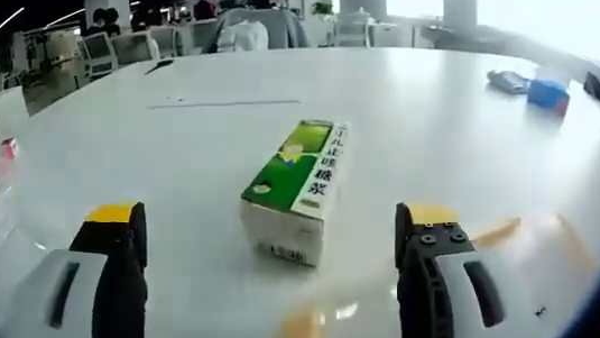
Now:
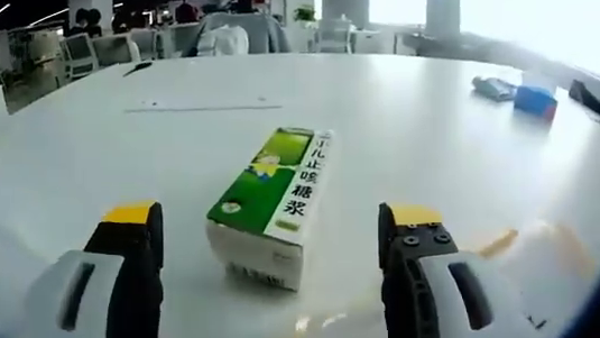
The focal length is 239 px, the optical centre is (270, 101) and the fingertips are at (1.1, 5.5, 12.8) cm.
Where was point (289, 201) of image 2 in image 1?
[312, 183]
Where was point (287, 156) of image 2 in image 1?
[310, 145]
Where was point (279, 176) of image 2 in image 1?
[303, 162]
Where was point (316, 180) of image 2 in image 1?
[336, 165]
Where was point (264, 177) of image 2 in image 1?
[290, 163]
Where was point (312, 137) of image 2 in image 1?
[331, 128]
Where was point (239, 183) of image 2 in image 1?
[268, 169]
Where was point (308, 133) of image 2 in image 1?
[328, 124]
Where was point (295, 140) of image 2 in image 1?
[316, 131]
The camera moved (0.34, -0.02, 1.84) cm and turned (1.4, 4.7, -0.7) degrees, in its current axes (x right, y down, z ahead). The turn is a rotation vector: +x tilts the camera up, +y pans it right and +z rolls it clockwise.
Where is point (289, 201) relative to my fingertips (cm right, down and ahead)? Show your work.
In image 1: (312, 183)
Lens distortion: too large to triangulate
Estimated depth ≈ 11.9 cm
Right of the camera ≈ 1.0 cm
Down from the camera ≈ 5.3 cm
From the fingertips = (right, down, depth) - fingertips = (1.0, 5.3, 11.9) - (1.1, 5.5, 12.8) = (-0.1, -0.2, -0.9) cm
Between the fingers? yes
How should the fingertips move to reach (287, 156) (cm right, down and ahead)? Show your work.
In image 1: (310, 145)
Lens distortion: small
Corrected for the turn = (310, 145) rotated by (-1.4, -4.7, 0.7) degrees = (290, 151)
Parallax in y = 151 - 156 = -5 px, too small to triangulate
Estimated depth ≈ 16.0 cm
Right of the camera = (x - centre x) × depth / focal length = (287 - 270) × 16.0 / 239 = 1.1 cm
Down from the camera = (y - centre y) × depth / focal length = (156 - 101) × 16.0 / 239 = 3.7 cm
From the fingertips = (right, down, depth) - fingertips = (1.1, 3.7, 16.0) - (1.1, 5.5, 12.8) = (0.0, -1.8, 3.2) cm
Between the fingers? no
